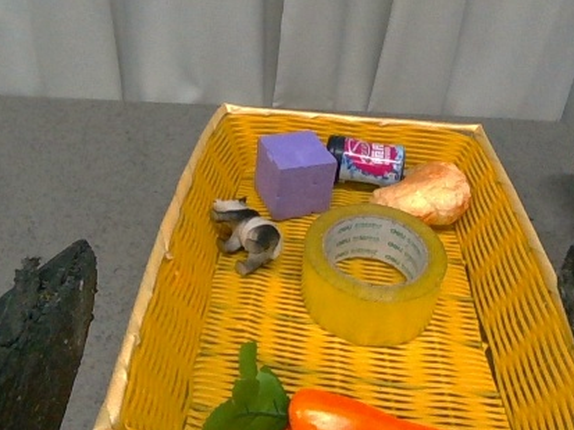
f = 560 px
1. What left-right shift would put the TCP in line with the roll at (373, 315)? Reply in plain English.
For the roll at (373, 315): 6.2 cm right.
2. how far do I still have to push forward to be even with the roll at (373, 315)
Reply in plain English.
The roll at (373, 315) is 20.5 cm ahead.
